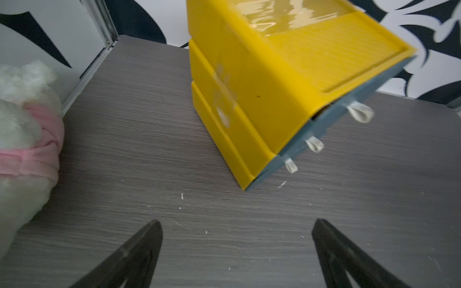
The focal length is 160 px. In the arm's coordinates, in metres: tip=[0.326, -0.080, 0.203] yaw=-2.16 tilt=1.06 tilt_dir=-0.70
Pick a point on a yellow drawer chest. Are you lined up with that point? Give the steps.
Yellow drawer chest: at (274, 94)
Going straight down, the gripper lands at: (211, 243)
Offset right in the image ≈ 0.028 m
Offset up in the image ≈ 0.086 m
Image right, in the arm's axes = (cos(yaw), sin(yaw)) = (cos(-2.16), sin(-2.16)) = (-0.556, -0.831)
Image up, in the arm's axes = (-sin(yaw), cos(yaw)) = (0.831, -0.556)
Move = offset right × image right + offset up × image up = 0.028 × (-0.556, -0.831) + 0.086 × (0.831, -0.556) = (0.056, -0.071) m
Target = tip + move = (0.326, -0.080) + (0.056, -0.071) = (0.382, -0.151) m
Length of the move = √(0.056² + (-0.071)²) = 0.090 m
Lined up (within 0.02 m)? 0.090 ≥ 0.02, so no
